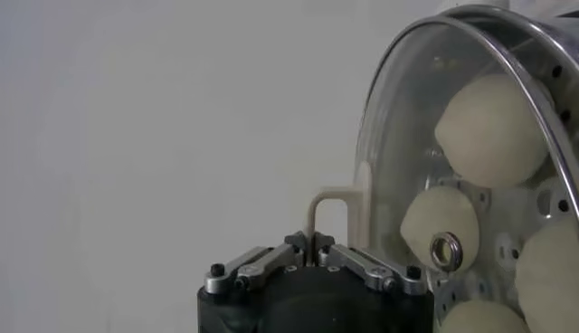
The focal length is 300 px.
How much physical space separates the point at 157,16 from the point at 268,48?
0.20 metres

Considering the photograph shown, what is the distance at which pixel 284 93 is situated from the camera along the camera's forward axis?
1.725 feet

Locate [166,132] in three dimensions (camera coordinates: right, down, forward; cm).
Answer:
(-22.1, -6.2, 52.5)

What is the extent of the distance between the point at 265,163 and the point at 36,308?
484 mm

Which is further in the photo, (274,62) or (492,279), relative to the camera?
(274,62)

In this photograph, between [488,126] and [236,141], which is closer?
[488,126]

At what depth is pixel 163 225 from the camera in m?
0.53

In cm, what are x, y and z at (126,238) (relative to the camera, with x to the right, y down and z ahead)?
(-29.3, 12.5, 52.5)

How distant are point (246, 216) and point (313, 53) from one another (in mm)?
312

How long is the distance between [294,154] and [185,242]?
0.814 feet

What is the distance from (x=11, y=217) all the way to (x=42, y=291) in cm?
14.4

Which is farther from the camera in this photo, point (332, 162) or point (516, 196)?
point (332, 162)

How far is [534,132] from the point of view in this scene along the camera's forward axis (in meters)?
0.16

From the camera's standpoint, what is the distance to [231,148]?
1.714 feet

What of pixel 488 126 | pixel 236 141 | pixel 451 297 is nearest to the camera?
pixel 488 126

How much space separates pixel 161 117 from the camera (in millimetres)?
525

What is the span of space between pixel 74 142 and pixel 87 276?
239 mm

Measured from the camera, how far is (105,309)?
20.68 inches

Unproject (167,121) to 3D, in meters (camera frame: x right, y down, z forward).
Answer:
(-0.218, -0.082, 0.525)

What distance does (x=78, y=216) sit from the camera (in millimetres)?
525

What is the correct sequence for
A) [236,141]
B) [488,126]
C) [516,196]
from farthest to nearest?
[236,141] → [516,196] → [488,126]

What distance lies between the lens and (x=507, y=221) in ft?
0.67

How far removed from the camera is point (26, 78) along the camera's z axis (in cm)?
52.6
